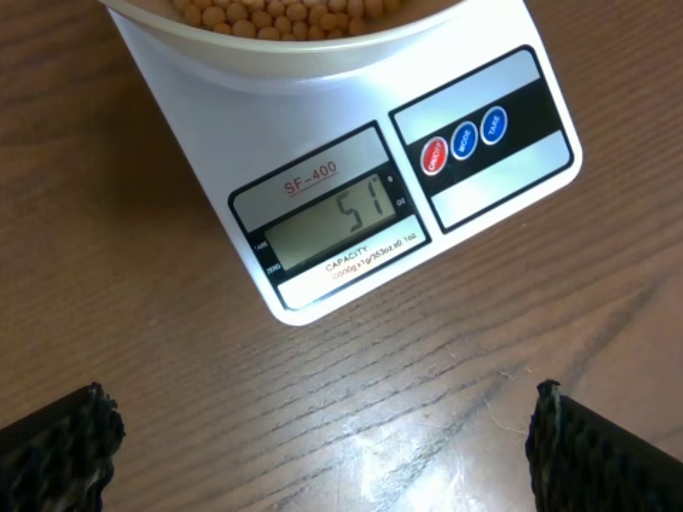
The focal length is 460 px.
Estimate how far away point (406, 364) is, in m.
0.212
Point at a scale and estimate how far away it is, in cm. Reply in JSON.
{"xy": [360, 165], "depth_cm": 18.7}
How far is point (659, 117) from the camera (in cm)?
22.4
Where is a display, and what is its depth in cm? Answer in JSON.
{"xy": [357, 208], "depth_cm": 18.9}
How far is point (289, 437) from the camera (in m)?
0.206
